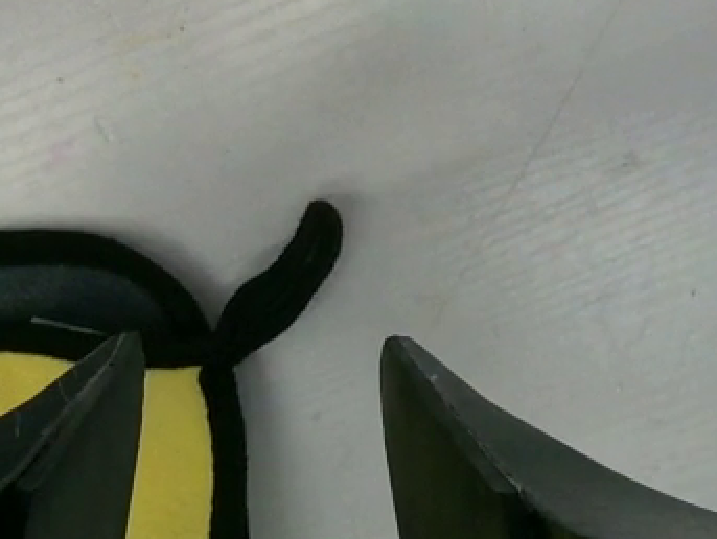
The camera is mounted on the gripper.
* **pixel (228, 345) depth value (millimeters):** 224
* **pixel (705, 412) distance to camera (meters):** 0.232
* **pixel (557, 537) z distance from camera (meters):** 0.067
